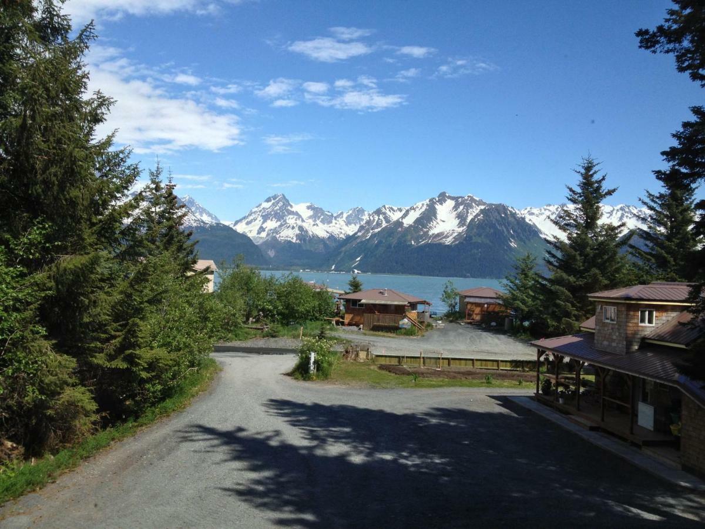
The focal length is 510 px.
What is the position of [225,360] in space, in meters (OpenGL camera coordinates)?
(-8.53, -6.40, -33.97)

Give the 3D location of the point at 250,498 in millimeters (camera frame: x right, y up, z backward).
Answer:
(-2129, -4878, -10586)

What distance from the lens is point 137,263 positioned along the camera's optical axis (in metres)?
15.7

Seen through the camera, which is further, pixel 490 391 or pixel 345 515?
pixel 490 391

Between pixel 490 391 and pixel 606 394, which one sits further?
pixel 490 391

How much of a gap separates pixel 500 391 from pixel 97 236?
774 inches

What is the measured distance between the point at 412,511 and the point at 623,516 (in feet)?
13.7

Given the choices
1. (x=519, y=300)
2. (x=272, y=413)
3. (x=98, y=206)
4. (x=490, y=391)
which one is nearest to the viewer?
(x=98, y=206)

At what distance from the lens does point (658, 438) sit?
15.4 meters

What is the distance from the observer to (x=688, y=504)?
10914 millimetres

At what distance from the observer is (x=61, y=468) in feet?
40.2

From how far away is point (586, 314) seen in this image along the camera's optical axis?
39.7 meters

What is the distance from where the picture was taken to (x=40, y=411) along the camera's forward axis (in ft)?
42.0

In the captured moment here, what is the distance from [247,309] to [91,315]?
126ft

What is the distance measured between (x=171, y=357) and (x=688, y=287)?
18.3m

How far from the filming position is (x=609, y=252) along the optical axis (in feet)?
129

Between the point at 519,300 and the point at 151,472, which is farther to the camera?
the point at 519,300

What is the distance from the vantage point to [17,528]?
9023 mm

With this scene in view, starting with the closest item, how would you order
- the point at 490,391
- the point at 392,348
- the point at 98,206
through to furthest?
the point at 98,206
the point at 490,391
the point at 392,348

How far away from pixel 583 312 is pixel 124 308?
34.9 m

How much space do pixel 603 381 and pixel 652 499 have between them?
20.0 feet

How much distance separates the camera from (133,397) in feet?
59.7

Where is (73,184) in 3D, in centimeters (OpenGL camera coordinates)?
(-699, 201, -1271)
